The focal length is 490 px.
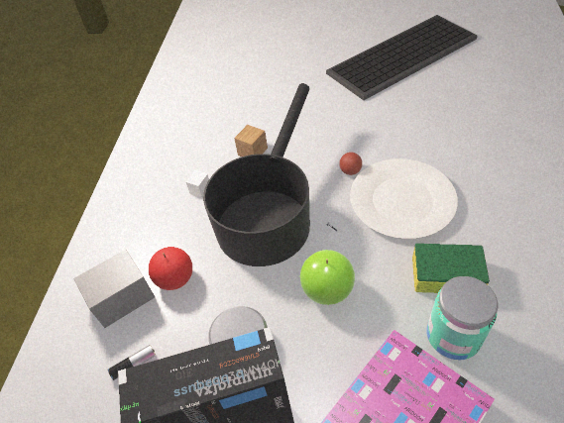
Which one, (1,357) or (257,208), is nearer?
(257,208)

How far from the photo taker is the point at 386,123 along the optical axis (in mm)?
997

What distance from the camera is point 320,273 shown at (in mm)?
696

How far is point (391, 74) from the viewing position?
1.072 metres

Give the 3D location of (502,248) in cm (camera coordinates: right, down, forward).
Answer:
(35.8, 6.0, 78.2)

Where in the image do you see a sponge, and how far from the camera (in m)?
(446, 264), 0.726 m

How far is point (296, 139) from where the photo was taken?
3.247ft

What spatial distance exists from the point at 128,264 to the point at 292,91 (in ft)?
1.815

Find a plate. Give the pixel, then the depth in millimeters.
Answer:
(403,198), 861 millimeters

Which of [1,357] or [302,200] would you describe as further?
[1,357]

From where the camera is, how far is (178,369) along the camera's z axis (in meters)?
0.465

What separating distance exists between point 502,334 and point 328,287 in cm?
25.9

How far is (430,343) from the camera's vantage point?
0.684 metres

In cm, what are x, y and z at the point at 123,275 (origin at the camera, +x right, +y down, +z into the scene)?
(-23.8, 9.7, 73.8)

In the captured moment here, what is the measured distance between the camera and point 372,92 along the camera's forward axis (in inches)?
41.19

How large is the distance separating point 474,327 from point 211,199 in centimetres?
45.1

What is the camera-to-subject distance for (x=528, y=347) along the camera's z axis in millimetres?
674

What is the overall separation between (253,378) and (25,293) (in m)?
1.437

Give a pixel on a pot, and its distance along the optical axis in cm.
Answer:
(262,201), 88.5 cm
